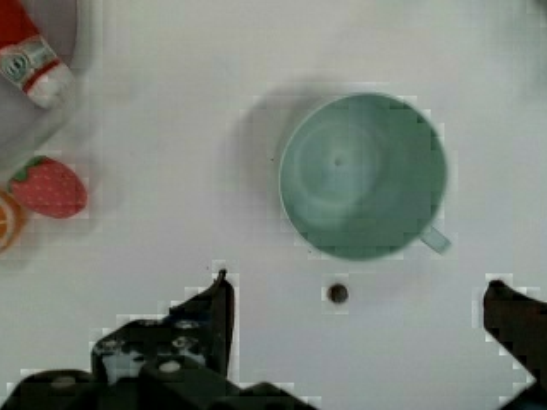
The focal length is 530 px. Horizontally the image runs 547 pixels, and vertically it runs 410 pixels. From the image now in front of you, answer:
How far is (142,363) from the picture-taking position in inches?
4.16

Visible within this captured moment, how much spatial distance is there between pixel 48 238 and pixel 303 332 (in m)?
0.226

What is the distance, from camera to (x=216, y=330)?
12.5 cm

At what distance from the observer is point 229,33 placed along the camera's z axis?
1.430 feet

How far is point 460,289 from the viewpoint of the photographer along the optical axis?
442 millimetres

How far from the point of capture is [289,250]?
448mm

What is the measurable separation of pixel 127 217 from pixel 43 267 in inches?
3.18

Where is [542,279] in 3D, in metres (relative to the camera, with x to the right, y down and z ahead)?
(0.219, 0.060, 0.441)

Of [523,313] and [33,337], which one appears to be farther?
[33,337]

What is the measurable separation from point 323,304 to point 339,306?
1.3cm

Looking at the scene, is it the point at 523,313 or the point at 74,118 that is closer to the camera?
the point at 523,313

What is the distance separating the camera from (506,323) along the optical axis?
0.155 metres

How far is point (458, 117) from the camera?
0.459m

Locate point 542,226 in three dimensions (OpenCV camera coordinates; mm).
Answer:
(222, 18, 446)

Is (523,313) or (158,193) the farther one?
(158,193)

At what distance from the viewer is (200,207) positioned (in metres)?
0.442

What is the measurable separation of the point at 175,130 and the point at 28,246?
156mm

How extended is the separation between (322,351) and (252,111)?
20.7 centimetres

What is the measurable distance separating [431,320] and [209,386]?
380 millimetres

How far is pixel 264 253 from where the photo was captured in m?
0.447

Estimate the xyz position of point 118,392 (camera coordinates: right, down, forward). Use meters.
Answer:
(-0.030, 0.036, 0.101)
